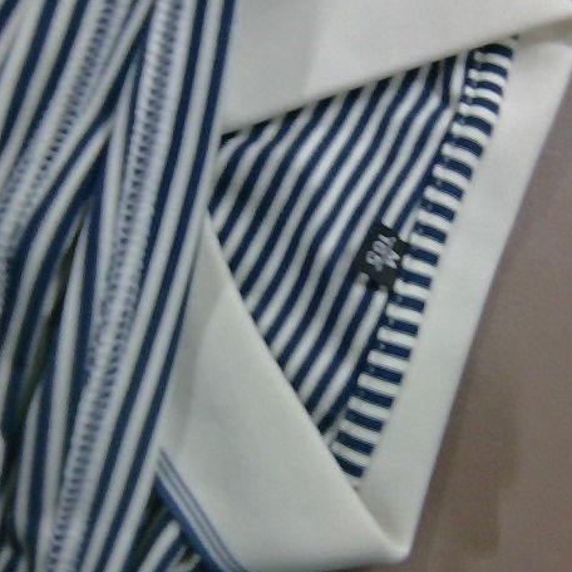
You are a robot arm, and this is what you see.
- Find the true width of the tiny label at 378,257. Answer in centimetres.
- about 1.2 centimetres
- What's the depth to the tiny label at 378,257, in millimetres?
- about 157 millimetres
